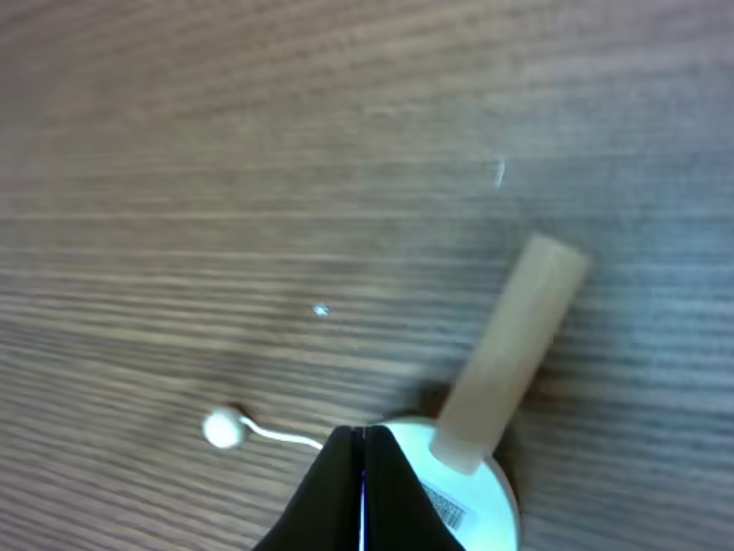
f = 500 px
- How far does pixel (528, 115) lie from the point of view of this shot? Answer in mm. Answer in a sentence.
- It's roughly 136mm from the lens.
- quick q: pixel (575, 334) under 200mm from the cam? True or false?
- true
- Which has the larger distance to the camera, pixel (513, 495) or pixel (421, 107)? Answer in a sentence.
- Pixel (421, 107) is farther.
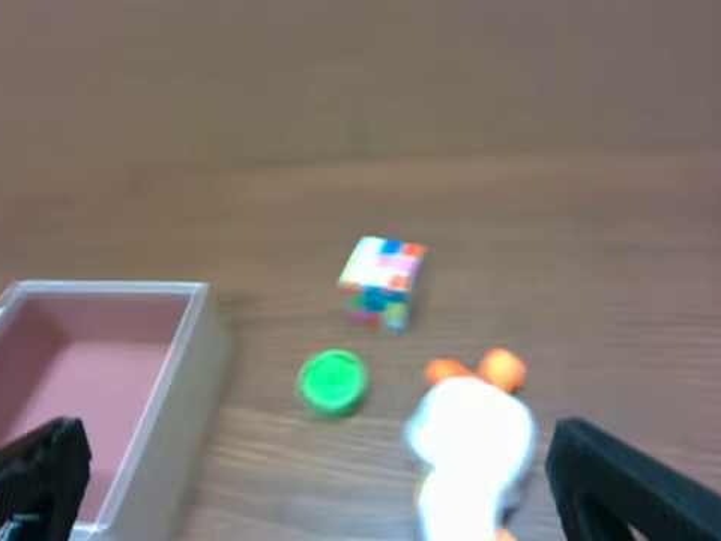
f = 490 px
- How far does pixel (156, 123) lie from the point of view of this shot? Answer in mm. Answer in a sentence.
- It's roughly 646mm from the lens.
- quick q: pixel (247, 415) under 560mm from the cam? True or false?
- true
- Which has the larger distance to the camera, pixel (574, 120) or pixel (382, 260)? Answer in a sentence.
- Pixel (574, 120) is farther.
